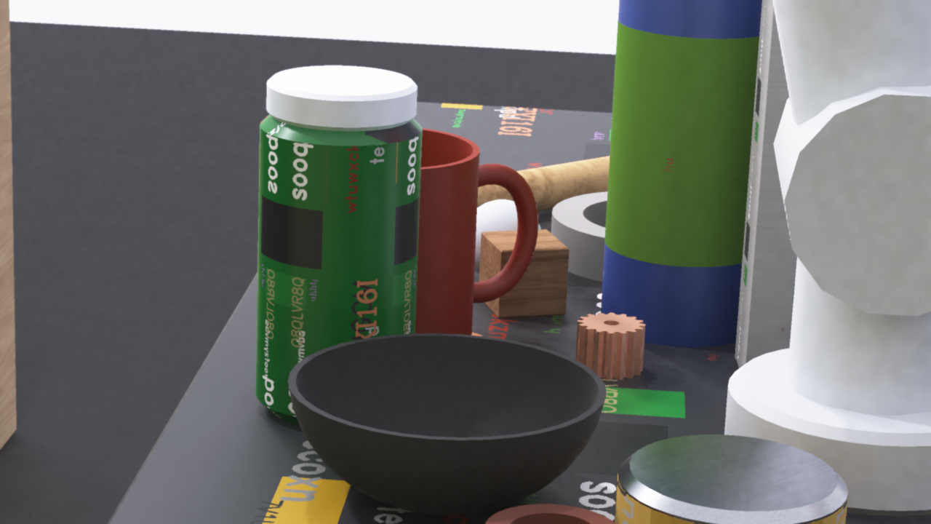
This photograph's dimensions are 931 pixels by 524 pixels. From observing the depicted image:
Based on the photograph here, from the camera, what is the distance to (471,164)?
1.038 meters

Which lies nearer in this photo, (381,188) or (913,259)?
(913,259)

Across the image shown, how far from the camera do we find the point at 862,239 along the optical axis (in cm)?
88.3

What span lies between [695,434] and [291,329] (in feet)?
0.590

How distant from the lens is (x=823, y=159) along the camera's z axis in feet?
2.875

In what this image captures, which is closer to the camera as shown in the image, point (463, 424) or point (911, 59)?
point (911, 59)

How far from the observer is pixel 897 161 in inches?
34.40

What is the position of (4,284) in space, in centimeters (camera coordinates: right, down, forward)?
(-58.0, 2.8, 289.0)

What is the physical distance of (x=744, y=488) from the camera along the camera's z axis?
32.88 inches

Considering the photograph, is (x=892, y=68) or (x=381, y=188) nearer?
(x=892, y=68)

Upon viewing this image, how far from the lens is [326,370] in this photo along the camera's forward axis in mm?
935

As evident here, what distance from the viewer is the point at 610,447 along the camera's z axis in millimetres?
968

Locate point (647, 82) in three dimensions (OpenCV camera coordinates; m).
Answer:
(0.085, -0.084, 1.075)

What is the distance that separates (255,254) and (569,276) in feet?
8.673

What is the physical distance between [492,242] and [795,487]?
331mm

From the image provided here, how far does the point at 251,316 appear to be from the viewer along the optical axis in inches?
44.10

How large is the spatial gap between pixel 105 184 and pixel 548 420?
11.025 feet
